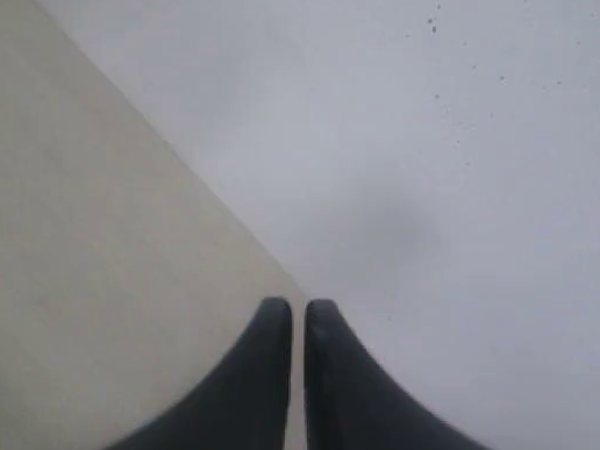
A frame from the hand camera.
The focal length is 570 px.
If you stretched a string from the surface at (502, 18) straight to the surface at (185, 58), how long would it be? Approximately 32.7 centimeters.
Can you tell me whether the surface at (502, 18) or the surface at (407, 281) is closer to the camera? The surface at (502, 18) is closer to the camera.
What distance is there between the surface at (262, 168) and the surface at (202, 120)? Best guess: 8.5 centimeters.
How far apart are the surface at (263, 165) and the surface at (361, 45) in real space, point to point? The distance is about 17.2 centimeters.
